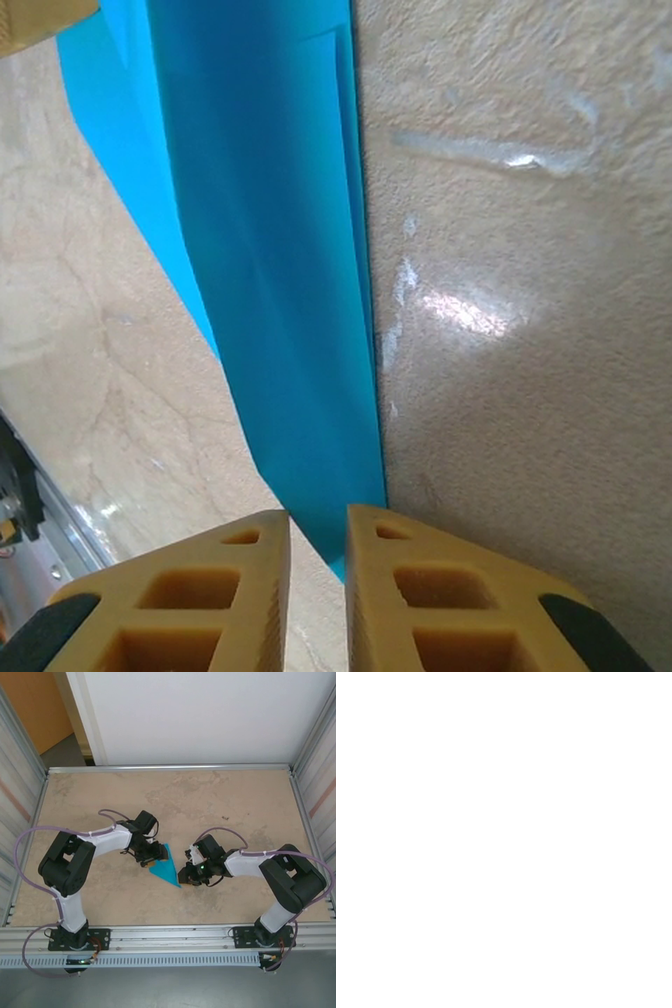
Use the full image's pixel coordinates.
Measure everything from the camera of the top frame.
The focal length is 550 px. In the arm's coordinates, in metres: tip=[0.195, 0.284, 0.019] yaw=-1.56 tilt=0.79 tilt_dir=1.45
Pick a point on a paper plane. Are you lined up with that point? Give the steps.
Paper plane: at (265, 280)
Going straight down, the gripper lands at: (332, 522)
Error right in the image ~ -0.013 m
Error up in the image ~ 0.041 m
Image right, in the arm's axes = (cos(yaw), sin(yaw)) = (cos(-1.56), sin(-1.56)) = (0.011, -1.000)
Image up, in the arm's axes = (-sin(yaw), cos(yaw)) = (1.000, 0.011)
Move = error right * image right + error up * image up = -0.013 * (0.011, -1.000) + 0.041 * (1.000, 0.011) = (0.041, 0.013) m
Goal = tip + move = (0.195, 0.284) + (0.041, 0.013) = (0.236, 0.297) m
Length of the move = sqrt(0.041**2 + 0.013**2) = 0.043 m
Lined up (within 0.02 m)? 0.043 >= 0.02, so no
